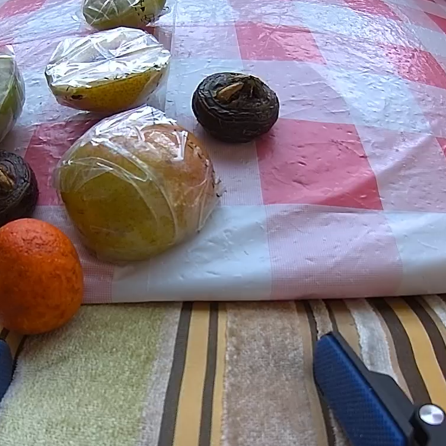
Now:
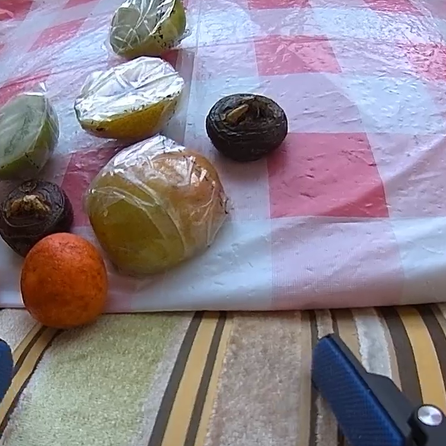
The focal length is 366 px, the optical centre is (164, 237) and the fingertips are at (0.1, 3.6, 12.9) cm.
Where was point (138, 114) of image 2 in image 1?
[121, 82]
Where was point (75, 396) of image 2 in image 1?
[60, 404]
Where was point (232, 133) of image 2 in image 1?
[224, 111]
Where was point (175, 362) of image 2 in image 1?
[173, 360]
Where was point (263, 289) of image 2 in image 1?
[262, 279]
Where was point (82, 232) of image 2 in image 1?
[49, 212]
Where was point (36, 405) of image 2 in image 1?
[13, 416]
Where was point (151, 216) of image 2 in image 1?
[142, 193]
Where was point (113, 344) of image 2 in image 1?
[97, 340]
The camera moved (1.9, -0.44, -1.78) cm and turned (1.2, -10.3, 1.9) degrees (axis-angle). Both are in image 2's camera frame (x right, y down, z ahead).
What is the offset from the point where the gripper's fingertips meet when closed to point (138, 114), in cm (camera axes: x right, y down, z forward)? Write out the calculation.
Match in image 1: (121, 82)
Lens distortion: significant, but it mostly cancels in the depth
Without the rotation = (121, 82) rotated by (-1.2, 10.3, -1.9) degrees = (182, 92)
Shift in x = 182 - 138 = 44 px
Pixels from centre = 182 - 164 = 18 px
Depth = (focal length × move right - pixels from centre × move ahead) / shift = (366 × 1.9 - 18 × (-1.78)) / 44 = (695.4 - (-32.04)) / 44 = 727.44 / 44 = 16.5 cm
Right of the camera ≈ -1.2 cm
Down from the camera ≈ -5.8 cm
Offset = (right, down, depth) - fingertips = (-1.2, -5.8, 16.5) - (0.1, 3.6, 12.9) = (-1.3, -9.4, 3.6) cm
Between the fingers? no
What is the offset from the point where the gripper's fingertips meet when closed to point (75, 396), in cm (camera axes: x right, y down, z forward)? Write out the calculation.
Match in image 1: (60, 404)
Lens distortion: significant, but it mostly cancels in the depth
Without the rotation = (60, 404) rotated by (-1.2, 10.3, -1.9) degrees = (133, 410)
Shift in x = 133 - 75 = 58 px
Pixels from centre = 133 - 164 = -31 px
Depth = (focal length × move right - pixels from centre × move ahead) / shift = (366 × 1.9 - (-31) × (-1.78)) / 58 = (695.4 - 55.18) / 58 = 640.22 / 58 = 11.0 cm
Right of the camera ≈ -2.9 cm
Down from the camera ≈ 5.2 cm
Offset = (right, down, depth) - fingertips = (-2.9, 5.2, 11.0) - (0.1, 3.6, 12.9) = (-3.0, 1.6, -1.9) cm
Between the fingers? maybe
